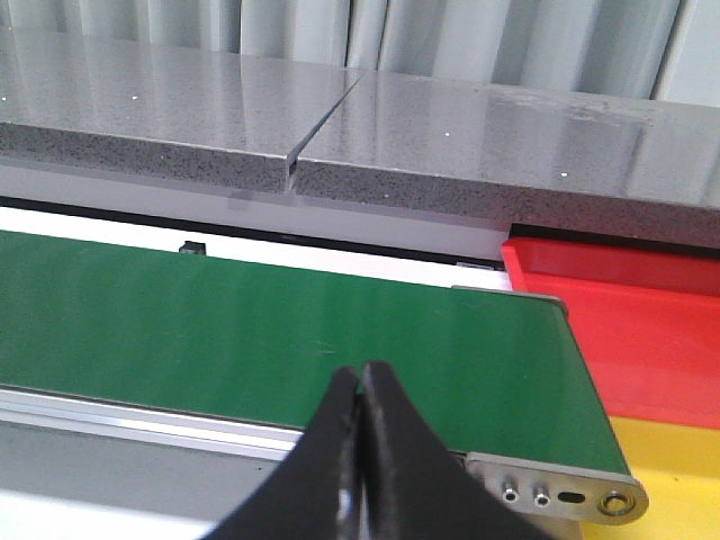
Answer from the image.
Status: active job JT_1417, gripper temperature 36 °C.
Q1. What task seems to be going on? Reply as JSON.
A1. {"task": "unclear, perhaps approaching or handling the green panel"}

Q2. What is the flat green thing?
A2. It is a long green panel with a metal bracket at one end.

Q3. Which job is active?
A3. The active job is JT_1417.

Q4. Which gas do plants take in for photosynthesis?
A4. Plants take in carbon dioxide for photosynthesis.

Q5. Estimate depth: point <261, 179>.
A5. Roughly 54.1 centimeters.

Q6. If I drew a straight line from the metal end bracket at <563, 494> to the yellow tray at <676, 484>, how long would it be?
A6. About 13.2 centimeters apart.

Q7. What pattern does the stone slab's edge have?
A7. Fine grey speckles

